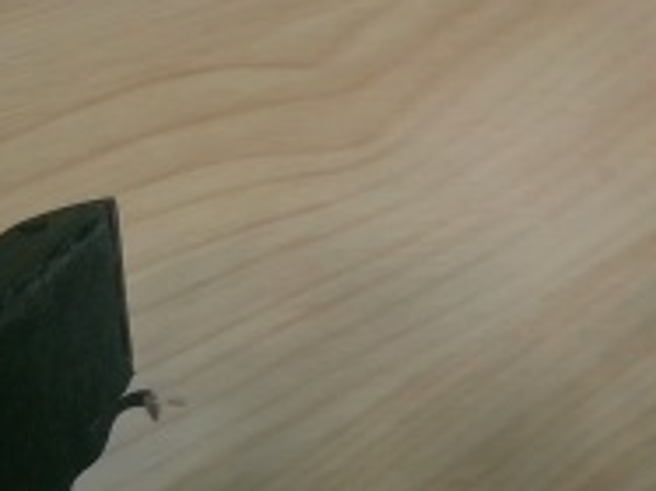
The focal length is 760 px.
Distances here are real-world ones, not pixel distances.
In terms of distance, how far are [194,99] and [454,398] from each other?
0.275ft

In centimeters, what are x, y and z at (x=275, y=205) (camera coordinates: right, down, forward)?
(-1.0, -0.8, 15.1)

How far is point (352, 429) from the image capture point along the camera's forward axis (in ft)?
0.42

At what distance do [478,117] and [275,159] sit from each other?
46 mm

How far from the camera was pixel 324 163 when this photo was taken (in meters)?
0.16

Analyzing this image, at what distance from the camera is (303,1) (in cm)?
18.3

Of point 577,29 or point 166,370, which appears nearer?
point 166,370

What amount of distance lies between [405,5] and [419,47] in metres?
0.01

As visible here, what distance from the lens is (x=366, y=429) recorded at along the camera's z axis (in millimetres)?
127

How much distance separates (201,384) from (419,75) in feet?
0.28

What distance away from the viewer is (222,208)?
0.15 m

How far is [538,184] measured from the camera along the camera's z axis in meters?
0.15

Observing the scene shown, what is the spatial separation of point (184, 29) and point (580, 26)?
0.10 metres

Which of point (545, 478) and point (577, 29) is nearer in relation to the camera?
point (545, 478)

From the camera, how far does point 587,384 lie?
132 millimetres

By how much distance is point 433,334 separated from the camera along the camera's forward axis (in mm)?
136

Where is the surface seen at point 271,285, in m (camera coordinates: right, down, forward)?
(-0.010, 0.007, 0.141)

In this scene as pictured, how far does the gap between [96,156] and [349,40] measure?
6.3cm

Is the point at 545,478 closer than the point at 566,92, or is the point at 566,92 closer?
the point at 545,478

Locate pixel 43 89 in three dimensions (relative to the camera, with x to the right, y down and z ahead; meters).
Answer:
(-0.060, -0.034, 0.166)

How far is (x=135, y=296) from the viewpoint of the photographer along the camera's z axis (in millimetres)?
138
